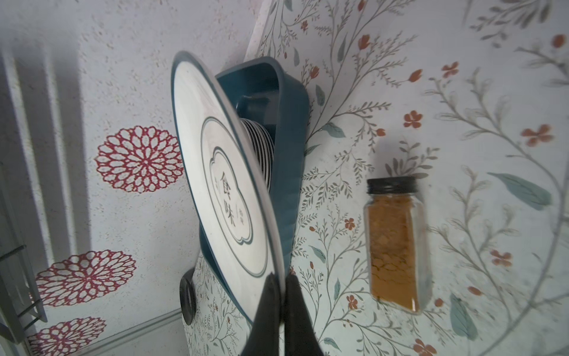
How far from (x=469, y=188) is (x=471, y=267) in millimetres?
62

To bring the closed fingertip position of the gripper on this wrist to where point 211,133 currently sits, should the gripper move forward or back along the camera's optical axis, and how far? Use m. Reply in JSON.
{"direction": "forward", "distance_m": 0.040}

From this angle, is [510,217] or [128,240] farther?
[128,240]

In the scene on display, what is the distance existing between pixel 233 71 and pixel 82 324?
0.866 meters

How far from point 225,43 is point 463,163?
42.7 centimetres

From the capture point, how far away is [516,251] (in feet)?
0.481

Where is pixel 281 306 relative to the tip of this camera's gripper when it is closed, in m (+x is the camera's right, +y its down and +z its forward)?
(0.001, -0.001, -0.015)

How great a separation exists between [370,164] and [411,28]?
0.431 feet

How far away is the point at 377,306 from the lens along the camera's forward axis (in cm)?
22.4

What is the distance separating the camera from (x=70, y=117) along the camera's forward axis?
339mm

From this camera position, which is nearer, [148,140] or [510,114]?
[510,114]

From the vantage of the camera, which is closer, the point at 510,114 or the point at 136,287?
the point at 510,114

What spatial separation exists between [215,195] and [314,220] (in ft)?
0.545

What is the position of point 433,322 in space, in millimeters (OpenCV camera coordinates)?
(140, 129, 184)

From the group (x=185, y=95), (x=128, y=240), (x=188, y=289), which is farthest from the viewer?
(x=188, y=289)

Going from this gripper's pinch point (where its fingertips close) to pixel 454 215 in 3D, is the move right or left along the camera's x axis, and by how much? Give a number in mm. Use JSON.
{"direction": "right", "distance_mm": 151}

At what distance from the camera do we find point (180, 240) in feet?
2.142

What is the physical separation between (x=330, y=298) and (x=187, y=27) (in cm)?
47.5

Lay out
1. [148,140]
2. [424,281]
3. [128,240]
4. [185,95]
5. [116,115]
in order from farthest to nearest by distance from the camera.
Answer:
[128,240] > [148,140] > [116,115] > [424,281] > [185,95]

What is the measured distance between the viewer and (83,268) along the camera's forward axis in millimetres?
515

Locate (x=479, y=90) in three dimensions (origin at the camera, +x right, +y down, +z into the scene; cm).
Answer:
(16.0, -6.3, 16.1)

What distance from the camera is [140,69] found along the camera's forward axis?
354 mm

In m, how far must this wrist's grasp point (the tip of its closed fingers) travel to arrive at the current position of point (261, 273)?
0.039

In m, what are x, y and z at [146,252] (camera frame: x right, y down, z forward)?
(-0.414, 0.228, 0.605)

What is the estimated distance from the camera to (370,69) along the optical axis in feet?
0.744

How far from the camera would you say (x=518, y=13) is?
145 mm

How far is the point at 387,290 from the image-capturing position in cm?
17.4
